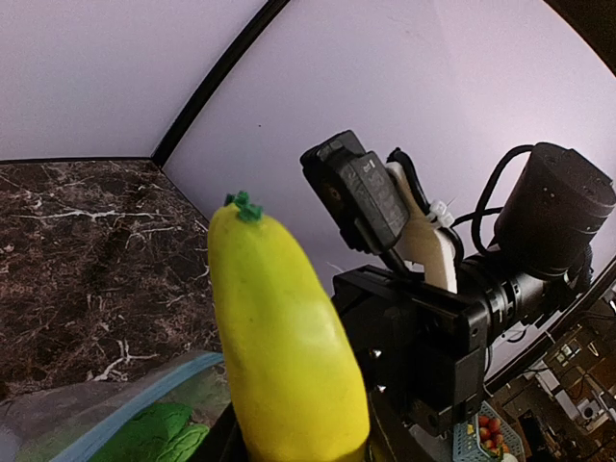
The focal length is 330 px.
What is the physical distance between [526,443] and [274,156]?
3.71 metres

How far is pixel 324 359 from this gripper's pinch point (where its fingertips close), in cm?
3.8

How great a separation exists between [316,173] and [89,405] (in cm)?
31.4

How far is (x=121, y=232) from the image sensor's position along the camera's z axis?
1.607 ft

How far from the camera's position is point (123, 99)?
562 millimetres

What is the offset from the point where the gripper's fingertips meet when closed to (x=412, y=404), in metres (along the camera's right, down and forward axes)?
(0.055, 0.033, 0.053)

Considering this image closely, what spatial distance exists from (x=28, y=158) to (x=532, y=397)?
489.3cm

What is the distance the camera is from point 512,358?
0.64 meters

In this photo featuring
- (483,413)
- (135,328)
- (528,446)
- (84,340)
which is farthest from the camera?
(528,446)

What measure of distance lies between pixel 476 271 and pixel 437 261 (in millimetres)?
44

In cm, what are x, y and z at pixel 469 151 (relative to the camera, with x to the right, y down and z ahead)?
(35.6, -16.9, 61.7)

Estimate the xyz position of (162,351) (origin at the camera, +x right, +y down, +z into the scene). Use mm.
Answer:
(-178, 155, 384)

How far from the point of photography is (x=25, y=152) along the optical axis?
0.43 metres

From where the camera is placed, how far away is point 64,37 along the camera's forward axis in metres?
0.35

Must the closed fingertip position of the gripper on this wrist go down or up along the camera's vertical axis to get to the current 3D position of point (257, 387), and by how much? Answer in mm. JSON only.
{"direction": "up", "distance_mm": 21}

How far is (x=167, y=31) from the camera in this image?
51.6 centimetres

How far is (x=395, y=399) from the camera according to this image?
147 mm

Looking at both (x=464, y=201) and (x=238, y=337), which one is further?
(x=464, y=201)

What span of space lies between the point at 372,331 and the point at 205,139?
0.75 m

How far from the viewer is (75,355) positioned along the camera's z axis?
288mm

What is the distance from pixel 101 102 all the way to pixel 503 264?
2.180ft

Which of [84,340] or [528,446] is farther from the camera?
[528,446]

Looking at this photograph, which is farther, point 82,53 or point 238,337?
point 82,53

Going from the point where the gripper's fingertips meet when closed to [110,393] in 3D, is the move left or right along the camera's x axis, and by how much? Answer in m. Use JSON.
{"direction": "left", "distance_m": 0.205}

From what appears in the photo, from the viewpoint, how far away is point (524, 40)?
529mm

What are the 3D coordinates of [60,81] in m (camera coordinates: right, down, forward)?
(-0.390, -0.246, 0.401)

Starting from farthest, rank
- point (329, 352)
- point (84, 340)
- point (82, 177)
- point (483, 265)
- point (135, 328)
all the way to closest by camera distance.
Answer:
1. point (82, 177)
2. point (135, 328)
3. point (84, 340)
4. point (483, 265)
5. point (329, 352)
